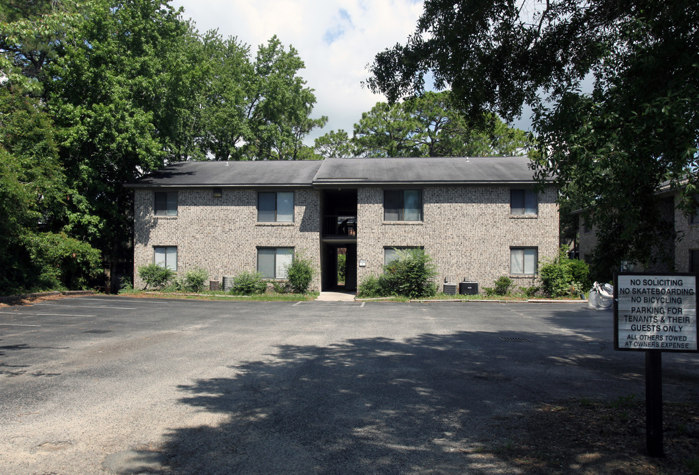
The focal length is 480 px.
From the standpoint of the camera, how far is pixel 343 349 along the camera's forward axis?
33.3ft

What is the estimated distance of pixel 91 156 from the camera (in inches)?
989

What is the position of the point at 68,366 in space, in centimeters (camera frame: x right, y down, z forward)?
(-480, 220, 820)

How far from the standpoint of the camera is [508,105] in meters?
8.74

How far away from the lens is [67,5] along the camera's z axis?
1684 cm

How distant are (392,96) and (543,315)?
1138 centimetres

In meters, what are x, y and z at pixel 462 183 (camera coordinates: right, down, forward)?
(5.72, -2.72, 24.28)

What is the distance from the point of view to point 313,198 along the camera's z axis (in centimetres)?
2570

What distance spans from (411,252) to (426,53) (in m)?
15.9

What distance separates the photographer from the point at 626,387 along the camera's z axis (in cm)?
712

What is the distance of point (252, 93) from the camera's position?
39938 mm

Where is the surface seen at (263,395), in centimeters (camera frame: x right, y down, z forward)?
(-117, 216, 655)

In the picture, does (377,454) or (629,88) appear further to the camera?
(629,88)

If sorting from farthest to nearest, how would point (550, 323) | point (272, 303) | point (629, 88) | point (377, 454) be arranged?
point (272, 303), point (550, 323), point (629, 88), point (377, 454)

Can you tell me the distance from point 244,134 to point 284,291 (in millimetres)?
17130

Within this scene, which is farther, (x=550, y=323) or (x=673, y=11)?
(x=550, y=323)

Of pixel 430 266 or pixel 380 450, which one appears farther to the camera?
pixel 430 266

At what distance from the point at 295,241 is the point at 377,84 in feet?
56.6

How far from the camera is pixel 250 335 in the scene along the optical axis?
12023 millimetres

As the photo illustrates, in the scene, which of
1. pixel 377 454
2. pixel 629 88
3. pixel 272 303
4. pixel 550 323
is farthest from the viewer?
pixel 272 303

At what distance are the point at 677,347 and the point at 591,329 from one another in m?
9.68

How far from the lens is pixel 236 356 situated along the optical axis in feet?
30.6

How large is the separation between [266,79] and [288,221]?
65.1 ft
